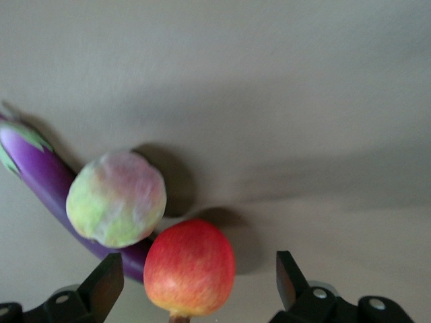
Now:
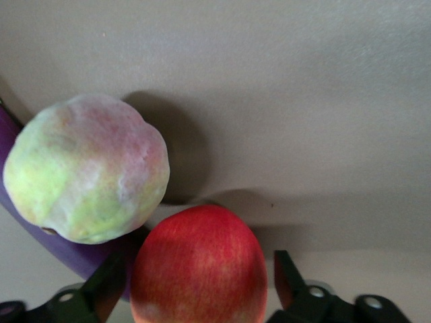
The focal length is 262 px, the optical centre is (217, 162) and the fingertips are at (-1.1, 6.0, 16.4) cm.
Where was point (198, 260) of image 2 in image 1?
[183, 256]
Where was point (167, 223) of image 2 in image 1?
[165, 233]
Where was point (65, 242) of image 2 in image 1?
[103, 247]
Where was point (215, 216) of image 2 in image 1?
[195, 228]
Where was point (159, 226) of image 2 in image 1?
[161, 235]
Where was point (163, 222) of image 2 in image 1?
[163, 232]
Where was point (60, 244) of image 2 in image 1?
[98, 248]
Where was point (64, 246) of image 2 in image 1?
[100, 249]
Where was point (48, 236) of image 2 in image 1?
[93, 244]
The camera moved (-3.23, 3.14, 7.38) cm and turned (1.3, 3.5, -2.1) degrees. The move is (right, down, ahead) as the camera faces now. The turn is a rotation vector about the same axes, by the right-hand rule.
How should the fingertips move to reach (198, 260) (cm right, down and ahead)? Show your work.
Match in image 1: (183, 256)
Lens distortion: small
Corrected for the turn = (183, 256) rotated by (-1.3, -3.5, 2.1) degrees = (163, 262)
Disparity in x = 163 - 198 = -35 px
Pixels from centre = 163 - 217 = -54 px
Depth = (focal length * move right - pixels from centre * move ahead) / disparity = (262 * (-3.23) - (-54) * 7.38) / (-35) = (-846.26 - (-398.52)) / (-35) = -447.74 / (-35) = 12.8 cm
Right of the camera = (x - centre x) * depth / focal length = (198 - 217) * 12.8 / 262 = -0.9 cm
Down from the camera = (y - centre y) * depth / focal length = (260 - 162) * 12.8 / 262 = 4.8 cm
Offset = (right, down, depth) - fingertips = (-0.9, 4.8, 12.8) - (-1.1, 6.0, 16.4) = (0.2, -1.2, -3.6) cm
Is that point where the fingertips would close? maybe
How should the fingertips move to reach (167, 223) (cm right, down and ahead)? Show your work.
Match in image 1: (165, 233)
Lens distortion: small
Corrected for the turn = (165, 233) rotated by (-1.3, -3.5, 2.1) degrees = (145, 238)
Disparity in x = 145 - 167 = -22 px
Pixels from centre = 145 - 217 = -72 px
Depth = (focal length * move right - pixels from centre * move ahead) / disparity = (262 * (-3.23) - (-72) * 7.38) / (-22) = (-846.26 - (-531.36)) / (-22) = -314.9 / (-22) = 14.3 cm
Right of the camera = (x - centre x) * depth / focal length = (167 - 217) * 14.3 / 262 = -2.7 cm
Down from the camera = (y - centre y) * depth / focal length = (223 - 162) * 14.3 / 262 = 3.3 cm
Offset = (right, down, depth) - fingertips = (-2.7, 3.3, 14.3) - (-1.1, 6.0, 16.4) = (-1.6, -2.7, -2.1) cm
Is that point where the fingertips would close? no
